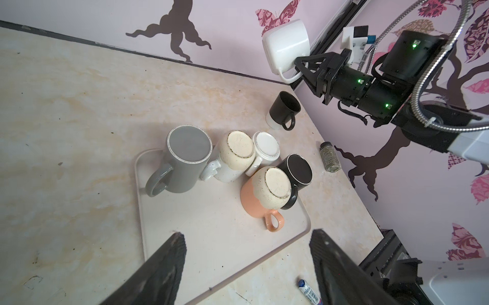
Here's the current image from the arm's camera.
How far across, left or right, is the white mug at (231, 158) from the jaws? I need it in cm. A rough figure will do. Left 3 centimeters.
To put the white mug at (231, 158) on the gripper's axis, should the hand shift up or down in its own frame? Down.
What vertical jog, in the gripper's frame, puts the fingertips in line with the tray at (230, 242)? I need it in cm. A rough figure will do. Down 23 centimeters.
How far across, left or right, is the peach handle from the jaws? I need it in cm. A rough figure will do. Right 6 centimeters.
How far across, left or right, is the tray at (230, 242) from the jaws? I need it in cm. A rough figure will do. Left 3 centimeters.
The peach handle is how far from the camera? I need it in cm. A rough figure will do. Around 37 centimeters.
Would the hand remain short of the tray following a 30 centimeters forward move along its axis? No.
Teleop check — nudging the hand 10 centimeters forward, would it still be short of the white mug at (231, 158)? Yes.
